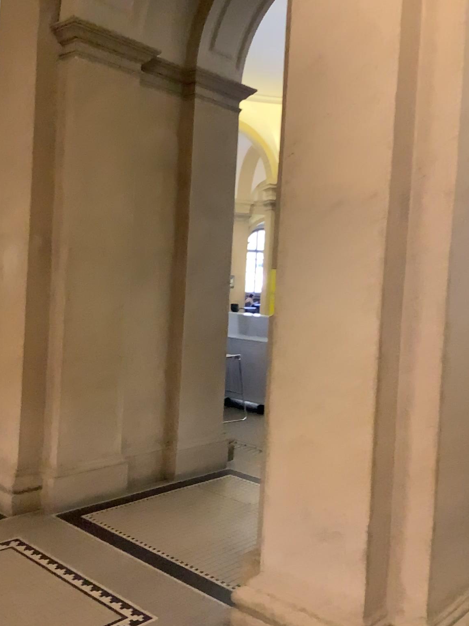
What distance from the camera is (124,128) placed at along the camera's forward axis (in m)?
4.60

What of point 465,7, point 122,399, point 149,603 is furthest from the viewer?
point 122,399

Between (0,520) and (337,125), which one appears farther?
(0,520)

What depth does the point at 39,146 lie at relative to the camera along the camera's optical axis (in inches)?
171

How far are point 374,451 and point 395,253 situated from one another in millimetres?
801

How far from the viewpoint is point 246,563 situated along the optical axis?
3105 millimetres

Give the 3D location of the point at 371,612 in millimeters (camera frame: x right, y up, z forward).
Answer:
(544, -1190, 2617)

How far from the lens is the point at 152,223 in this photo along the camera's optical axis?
494 centimetres

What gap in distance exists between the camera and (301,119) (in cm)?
279

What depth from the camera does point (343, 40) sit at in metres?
2.64

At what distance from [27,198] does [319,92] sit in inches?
93.1

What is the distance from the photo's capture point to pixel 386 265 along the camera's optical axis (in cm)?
256

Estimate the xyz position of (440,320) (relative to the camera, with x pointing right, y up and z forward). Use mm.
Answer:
(814, -29, 2560)

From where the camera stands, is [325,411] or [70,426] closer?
[325,411]

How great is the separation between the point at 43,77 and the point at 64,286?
4.66 ft

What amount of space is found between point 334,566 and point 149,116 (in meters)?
3.46

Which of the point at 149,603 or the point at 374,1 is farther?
the point at 149,603

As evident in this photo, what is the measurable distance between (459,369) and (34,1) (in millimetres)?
3655

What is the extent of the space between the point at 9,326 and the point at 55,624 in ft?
6.71

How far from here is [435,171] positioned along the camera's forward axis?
2552mm

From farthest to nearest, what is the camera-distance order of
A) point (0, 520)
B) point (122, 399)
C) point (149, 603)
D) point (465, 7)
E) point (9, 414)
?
point (122, 399), point (9, 414), point (0, 520), point (149, 603), point (465, 7)

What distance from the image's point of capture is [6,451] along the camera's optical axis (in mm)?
4361

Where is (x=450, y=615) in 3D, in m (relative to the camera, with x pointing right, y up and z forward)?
(0.90, -1.26, 2.74)
